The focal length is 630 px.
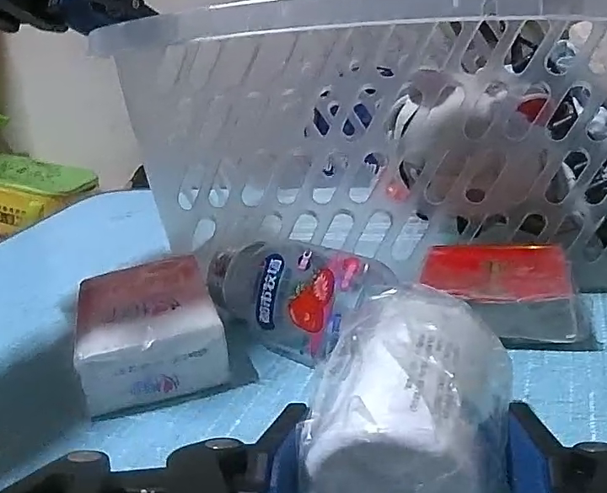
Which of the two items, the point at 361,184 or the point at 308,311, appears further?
the point at 361,184

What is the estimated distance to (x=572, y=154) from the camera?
0.22m

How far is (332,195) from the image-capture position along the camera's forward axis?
0.25 meters

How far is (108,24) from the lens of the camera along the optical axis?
25.7 cm

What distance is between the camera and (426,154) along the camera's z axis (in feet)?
0.77

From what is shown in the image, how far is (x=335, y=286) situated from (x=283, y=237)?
0.07m

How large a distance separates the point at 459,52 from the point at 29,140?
1.18 meters

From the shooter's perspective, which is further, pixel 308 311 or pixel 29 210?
pixel 29 210

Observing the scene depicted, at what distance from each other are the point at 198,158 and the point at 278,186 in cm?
3.8

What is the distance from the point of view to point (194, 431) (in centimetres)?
19.0

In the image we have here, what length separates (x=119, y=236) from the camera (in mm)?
388

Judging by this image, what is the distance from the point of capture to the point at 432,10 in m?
0.20

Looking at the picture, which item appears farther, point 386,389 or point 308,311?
point 308,311

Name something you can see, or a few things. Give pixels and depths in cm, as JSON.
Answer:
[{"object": "small bottle", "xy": [302, 301], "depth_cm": 21.5}, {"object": "brick-shaped tissue pack", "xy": [150, 334], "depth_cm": 19.9}, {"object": "flat red packet", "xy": [500, 284], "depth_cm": 21.1}]

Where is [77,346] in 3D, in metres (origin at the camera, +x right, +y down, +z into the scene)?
(-0.076, 0.032, 0.198)

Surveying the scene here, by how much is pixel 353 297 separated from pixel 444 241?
6.6 cm

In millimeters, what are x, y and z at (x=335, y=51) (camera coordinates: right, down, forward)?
(10, -71, 224)

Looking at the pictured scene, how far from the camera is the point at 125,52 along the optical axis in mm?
245
